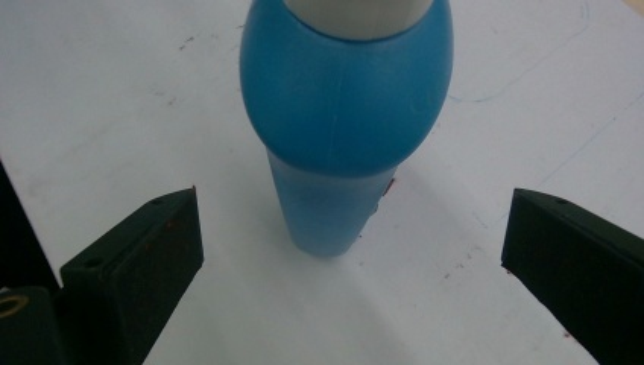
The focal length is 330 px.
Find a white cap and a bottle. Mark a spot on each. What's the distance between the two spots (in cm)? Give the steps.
White cap: pixel (350, 19), depth ≈ 6.0 cm
Bottle: pixel (345, 61), depth ≈ 6.6 cm
Difference across the image ≈ 0.6 cm
Depth difference = 6.6 - 6.0 = 0.6 cm
Straight-line distance = √(difference across the image² + depth difference²) = √(0.6² + 0.6²) = 0.8 cm
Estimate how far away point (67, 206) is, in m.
0.23
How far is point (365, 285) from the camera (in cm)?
21.7
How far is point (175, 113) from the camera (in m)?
0.25
